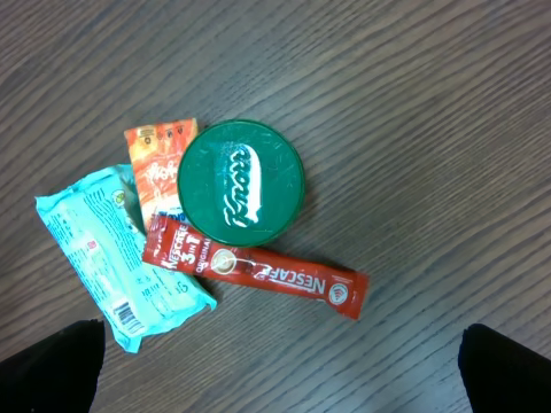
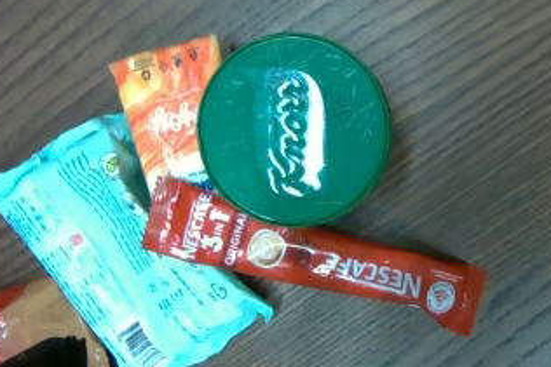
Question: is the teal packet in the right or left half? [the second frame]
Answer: Left.

